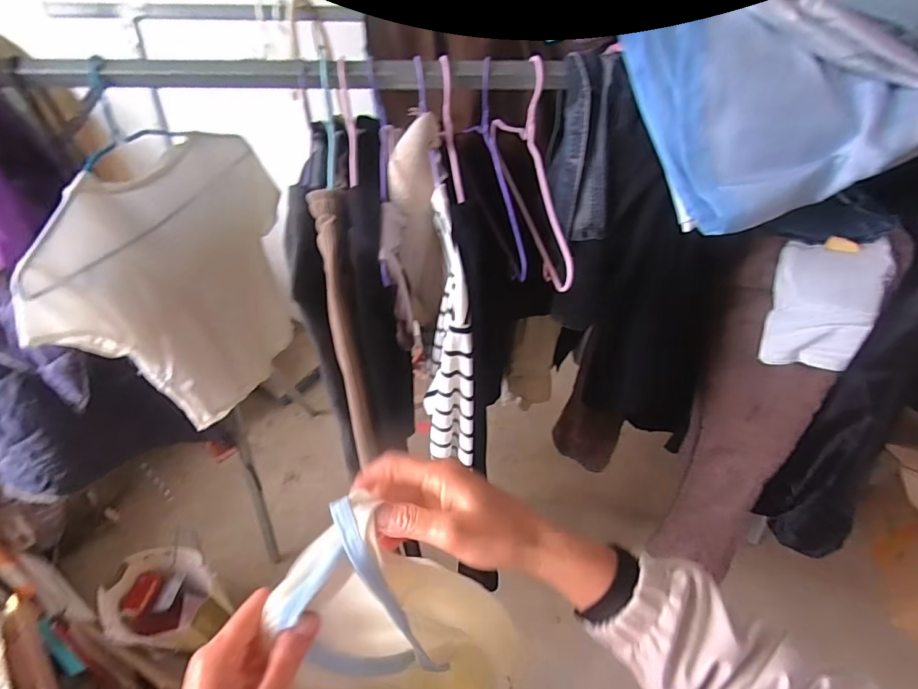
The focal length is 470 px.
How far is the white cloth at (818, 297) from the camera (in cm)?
69.5
